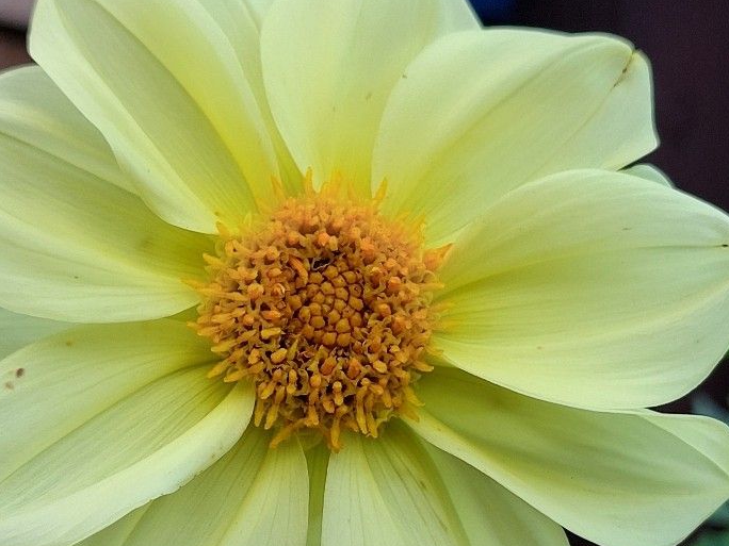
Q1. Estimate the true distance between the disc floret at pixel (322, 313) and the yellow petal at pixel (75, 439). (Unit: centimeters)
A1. ~3.1 cm

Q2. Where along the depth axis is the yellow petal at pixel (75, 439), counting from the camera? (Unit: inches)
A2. ~6.4 in

